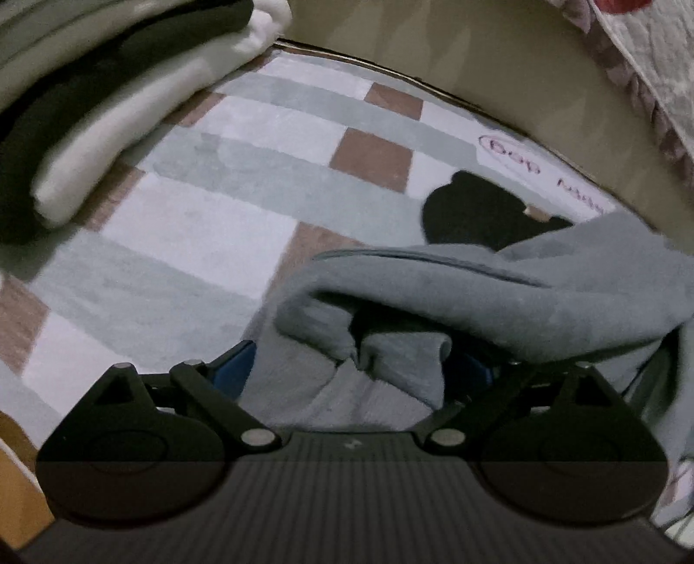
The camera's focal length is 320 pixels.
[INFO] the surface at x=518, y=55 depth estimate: 0.32 m
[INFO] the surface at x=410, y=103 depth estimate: 0.35 m
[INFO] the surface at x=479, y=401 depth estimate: 0.08 m
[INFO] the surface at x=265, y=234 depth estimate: 0.21 m
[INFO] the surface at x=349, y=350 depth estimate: 0.14 m
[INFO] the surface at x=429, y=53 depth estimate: 0.37 m
